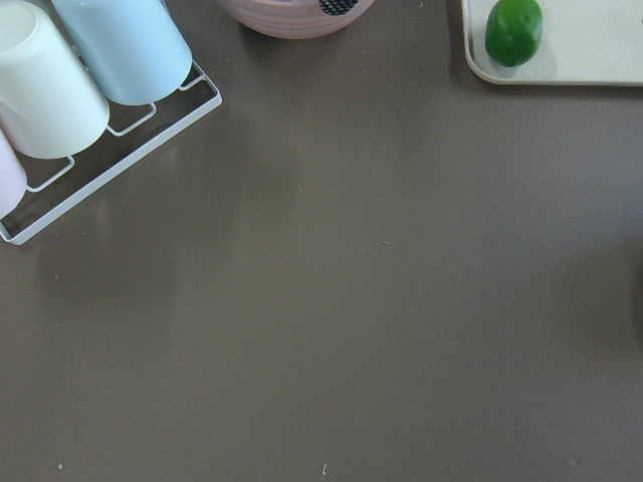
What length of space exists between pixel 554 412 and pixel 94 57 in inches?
17.28

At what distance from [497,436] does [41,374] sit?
1.231 ft

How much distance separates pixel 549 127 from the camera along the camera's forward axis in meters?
0.445

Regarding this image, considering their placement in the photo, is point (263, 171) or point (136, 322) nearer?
point (136, 322)

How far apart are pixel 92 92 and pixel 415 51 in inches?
11.73

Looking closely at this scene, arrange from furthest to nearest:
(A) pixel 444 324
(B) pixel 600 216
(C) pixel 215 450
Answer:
(B) pixel 600 216
(A) pixel 444 324
(C) pixel 215 450

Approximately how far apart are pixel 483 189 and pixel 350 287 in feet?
0.505

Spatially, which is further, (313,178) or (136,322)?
(313,178)

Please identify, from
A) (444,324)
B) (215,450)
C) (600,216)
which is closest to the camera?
(215,450)

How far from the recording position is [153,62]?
12.87 inches

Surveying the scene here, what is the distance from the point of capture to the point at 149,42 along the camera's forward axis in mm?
317

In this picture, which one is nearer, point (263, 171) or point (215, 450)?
point (215, 450)

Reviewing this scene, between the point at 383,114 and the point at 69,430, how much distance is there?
383 millimetres

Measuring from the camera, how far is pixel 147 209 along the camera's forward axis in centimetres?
41.8

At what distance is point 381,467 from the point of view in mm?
370

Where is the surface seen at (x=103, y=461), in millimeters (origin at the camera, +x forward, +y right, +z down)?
(367, -172, 172)

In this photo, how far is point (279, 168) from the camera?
1.410ft

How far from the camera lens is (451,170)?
43.2cm

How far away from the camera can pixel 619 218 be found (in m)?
0.424

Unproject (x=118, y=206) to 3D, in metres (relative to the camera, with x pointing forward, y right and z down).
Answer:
(0.418, -0.182, -0.033)

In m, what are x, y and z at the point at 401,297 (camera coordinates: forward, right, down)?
(0.403, 0.068, 0.047)

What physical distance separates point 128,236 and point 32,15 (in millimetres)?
185

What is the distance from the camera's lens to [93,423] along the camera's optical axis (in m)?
0.374
